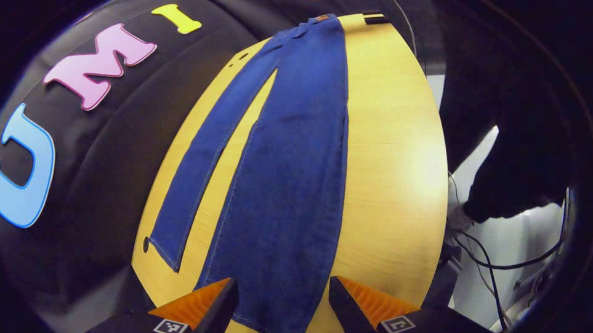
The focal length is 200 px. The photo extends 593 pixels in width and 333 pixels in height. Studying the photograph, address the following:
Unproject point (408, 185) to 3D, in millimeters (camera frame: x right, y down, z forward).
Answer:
(118, 18, 182)

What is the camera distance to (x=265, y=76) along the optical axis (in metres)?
0.455

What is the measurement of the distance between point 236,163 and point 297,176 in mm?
132

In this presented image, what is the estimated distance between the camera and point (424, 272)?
129 mm

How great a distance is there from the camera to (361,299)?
92 millimetres

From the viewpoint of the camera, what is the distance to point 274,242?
0.701ft

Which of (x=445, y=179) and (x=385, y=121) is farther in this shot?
(x=385, y=121)

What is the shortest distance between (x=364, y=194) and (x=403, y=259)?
0.088 meters

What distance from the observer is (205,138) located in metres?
0.449

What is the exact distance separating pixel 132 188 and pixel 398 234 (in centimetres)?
69.9

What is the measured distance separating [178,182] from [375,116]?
453 mm

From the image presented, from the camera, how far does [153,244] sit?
0.374m

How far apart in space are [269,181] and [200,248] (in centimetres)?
18.1

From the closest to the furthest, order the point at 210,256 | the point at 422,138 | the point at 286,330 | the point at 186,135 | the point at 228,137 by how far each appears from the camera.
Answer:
the point at 286,330 < the point at 422,138 < the point at 210,256 < the point at 228,137 < the point at 186,135

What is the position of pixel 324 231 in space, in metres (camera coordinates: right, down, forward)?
(0.031, 0.077, 0.195)

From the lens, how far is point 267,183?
26.5 cm

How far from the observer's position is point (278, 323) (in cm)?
15.3

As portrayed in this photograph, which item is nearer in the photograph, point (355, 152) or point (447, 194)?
point (447, 194)

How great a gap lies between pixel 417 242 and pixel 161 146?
2.459ft

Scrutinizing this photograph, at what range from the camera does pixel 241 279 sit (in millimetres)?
207

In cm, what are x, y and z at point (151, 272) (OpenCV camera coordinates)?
(-37.0, 29.6, 32.9)

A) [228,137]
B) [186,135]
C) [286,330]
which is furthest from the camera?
[186,135]

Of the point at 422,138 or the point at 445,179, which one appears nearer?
the point at 445,179
